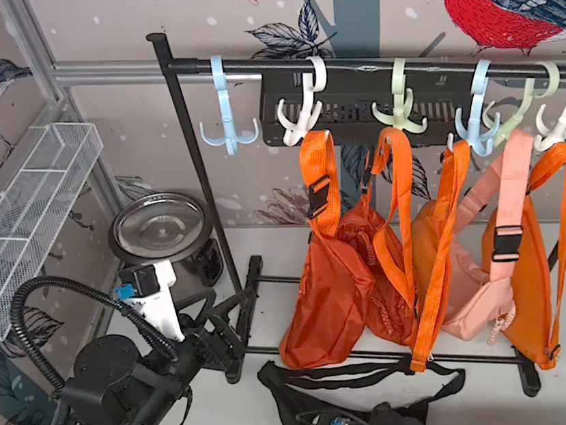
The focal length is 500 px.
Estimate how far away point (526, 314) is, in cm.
92.5
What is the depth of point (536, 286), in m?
0.891
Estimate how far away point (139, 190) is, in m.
1.196
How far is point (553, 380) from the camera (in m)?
0.968
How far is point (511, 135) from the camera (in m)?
0.705
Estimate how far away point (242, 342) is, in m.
0.577
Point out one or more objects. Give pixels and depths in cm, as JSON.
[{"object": "bright orange sling bag", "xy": [538, 282], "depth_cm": 89.5}, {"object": "pink sling bag", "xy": [482, 307], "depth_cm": 85.7}]
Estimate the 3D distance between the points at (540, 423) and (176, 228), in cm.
80.1
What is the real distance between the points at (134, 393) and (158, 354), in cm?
7.9
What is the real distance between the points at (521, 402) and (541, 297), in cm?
21.4
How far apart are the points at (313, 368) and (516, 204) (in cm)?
47.9
